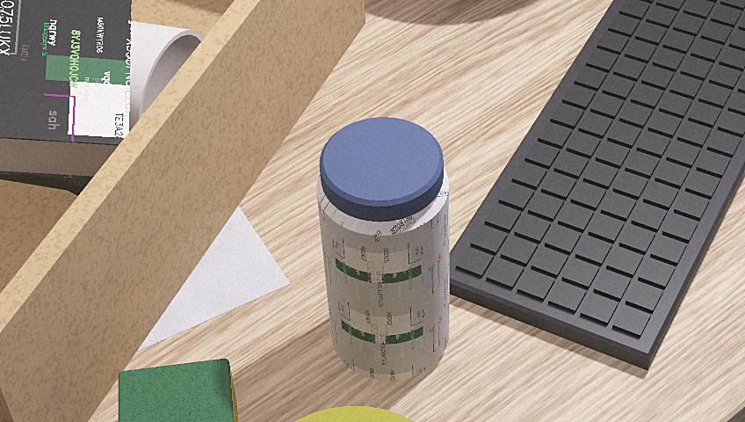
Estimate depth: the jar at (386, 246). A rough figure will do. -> Around 701mm.
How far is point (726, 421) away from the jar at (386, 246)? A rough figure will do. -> Around 214mm.
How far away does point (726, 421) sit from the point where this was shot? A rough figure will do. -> Around 766mm.
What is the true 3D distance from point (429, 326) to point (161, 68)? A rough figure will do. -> Around 277mm.
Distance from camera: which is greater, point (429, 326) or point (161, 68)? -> Point (161, 68).
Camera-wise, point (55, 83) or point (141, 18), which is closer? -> Point (55, 83).
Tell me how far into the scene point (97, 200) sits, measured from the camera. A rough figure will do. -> Around 725mm.
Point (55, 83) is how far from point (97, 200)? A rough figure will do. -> Around 104mm.
